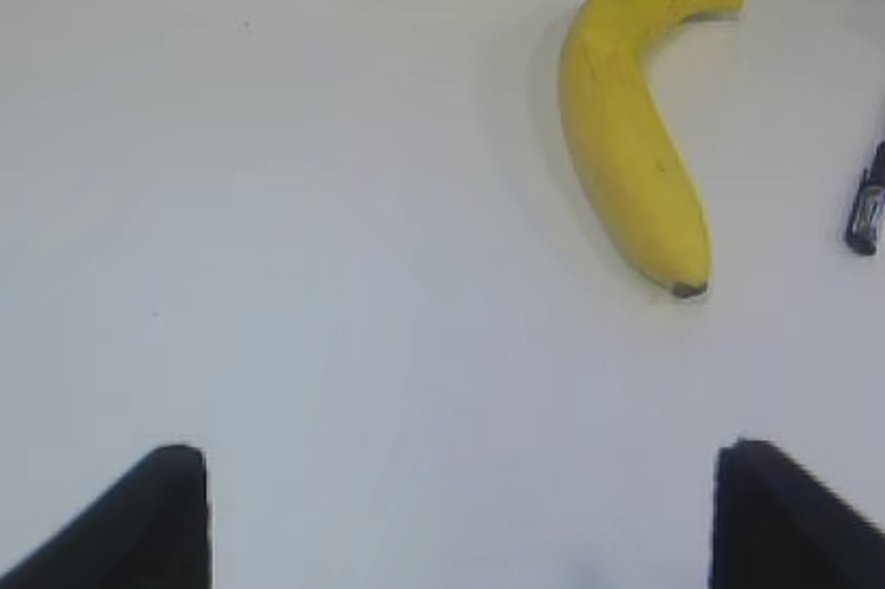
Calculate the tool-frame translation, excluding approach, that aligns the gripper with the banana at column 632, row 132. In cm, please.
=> Move the gripper 7.5 centimetres right and 4.4 centimetres down.
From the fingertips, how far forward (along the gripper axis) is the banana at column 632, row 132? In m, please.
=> Estimated 0.325 metres.
